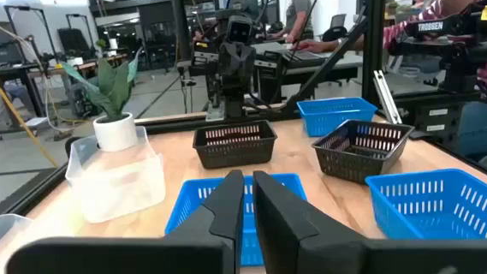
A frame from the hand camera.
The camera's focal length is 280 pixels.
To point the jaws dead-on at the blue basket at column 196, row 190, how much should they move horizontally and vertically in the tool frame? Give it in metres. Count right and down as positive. [-0.044, 0.142]
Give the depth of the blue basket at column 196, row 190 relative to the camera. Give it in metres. 0.380
